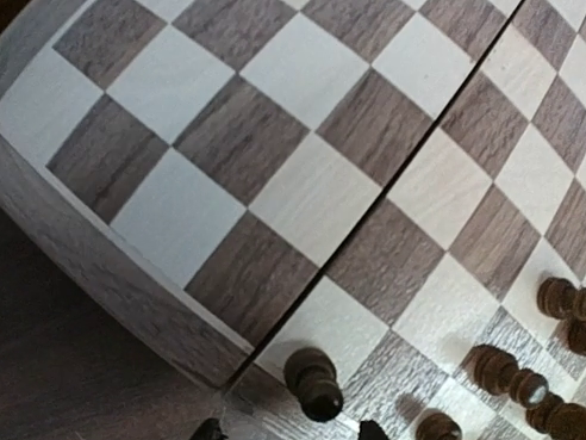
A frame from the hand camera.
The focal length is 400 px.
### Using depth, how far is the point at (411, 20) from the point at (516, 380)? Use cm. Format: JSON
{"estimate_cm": 12.5}

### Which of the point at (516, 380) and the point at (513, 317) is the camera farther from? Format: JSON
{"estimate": "point at (513, 317)"}

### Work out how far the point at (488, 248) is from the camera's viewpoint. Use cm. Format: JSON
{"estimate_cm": 12.5}

